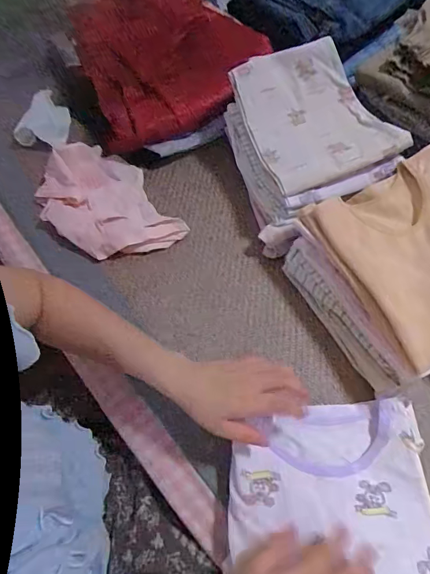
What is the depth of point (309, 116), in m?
0.580
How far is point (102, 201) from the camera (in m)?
0.621
